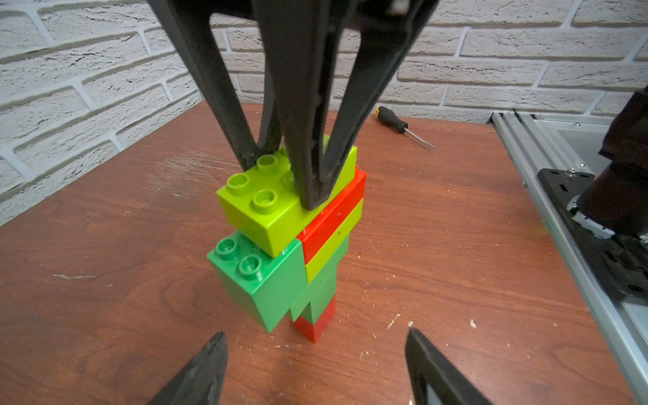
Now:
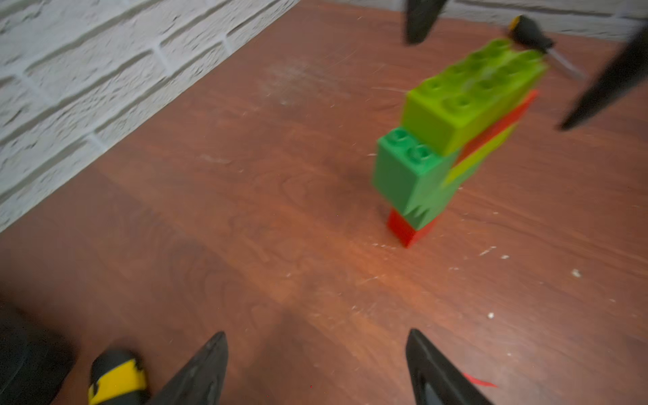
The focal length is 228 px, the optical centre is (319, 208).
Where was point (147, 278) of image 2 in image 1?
out of view
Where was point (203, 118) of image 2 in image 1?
[69, 226]
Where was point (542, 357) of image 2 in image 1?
out of view
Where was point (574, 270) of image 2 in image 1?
[471, 321]
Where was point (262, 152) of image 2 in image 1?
[142, 255]
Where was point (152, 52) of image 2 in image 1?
[1, 158]
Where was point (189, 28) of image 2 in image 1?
[62, 130]
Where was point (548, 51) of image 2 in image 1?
[405, 129]
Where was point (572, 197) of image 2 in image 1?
[450, 246]
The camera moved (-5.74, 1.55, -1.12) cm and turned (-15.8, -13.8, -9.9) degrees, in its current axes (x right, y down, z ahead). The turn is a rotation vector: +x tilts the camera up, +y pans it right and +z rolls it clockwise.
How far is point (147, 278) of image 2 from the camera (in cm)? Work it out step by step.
Same point in image 1: out of view, so can't triangulate
Depth ≈ 24.7 cm
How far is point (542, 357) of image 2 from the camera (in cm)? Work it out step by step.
Same point in image 1: out of view, so can't triangulate
Depth ≈ 17.9 cm
